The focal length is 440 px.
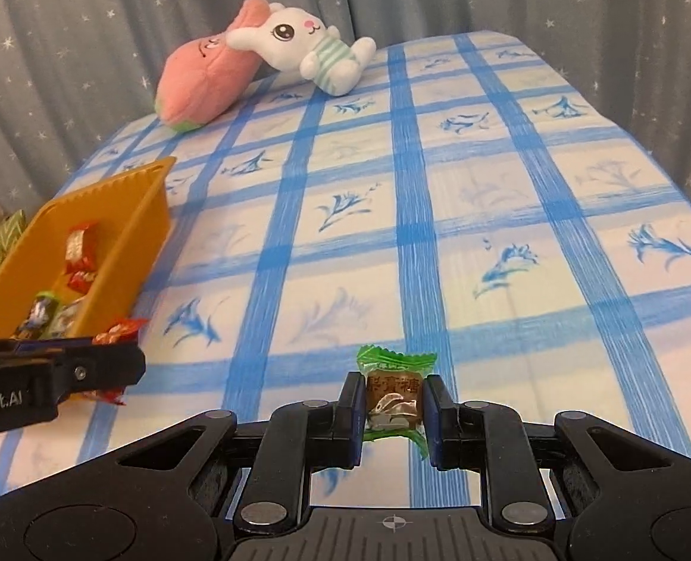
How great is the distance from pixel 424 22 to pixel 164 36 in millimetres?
521

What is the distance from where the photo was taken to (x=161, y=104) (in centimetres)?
59.5

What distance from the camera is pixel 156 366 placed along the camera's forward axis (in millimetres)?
310

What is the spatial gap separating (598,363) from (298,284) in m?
0.214

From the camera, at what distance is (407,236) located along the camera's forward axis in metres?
0.338

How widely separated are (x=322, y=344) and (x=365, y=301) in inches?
1.66

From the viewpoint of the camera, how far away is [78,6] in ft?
2.258

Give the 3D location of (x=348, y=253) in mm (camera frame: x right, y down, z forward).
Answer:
(2, -21, 343)

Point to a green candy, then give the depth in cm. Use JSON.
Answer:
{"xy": [395, 391], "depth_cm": 13.2}

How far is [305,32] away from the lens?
0.530m

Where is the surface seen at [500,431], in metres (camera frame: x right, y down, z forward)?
(0.030, 0.030, 0.080)

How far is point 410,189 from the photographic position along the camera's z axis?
38.1 centimetres

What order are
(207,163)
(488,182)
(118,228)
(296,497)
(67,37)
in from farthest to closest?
(67,37) > (207,163) > (118,228) > (488,182) > (296,497)

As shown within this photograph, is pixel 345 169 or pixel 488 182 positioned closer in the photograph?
pixel 488 182

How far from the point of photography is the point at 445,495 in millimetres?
193

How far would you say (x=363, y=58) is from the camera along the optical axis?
22.50 inches

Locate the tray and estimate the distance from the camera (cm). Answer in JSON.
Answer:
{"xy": [151, 218], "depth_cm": 39.0}

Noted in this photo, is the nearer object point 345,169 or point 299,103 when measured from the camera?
point 345,169

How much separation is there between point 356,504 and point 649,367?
17.5 cm
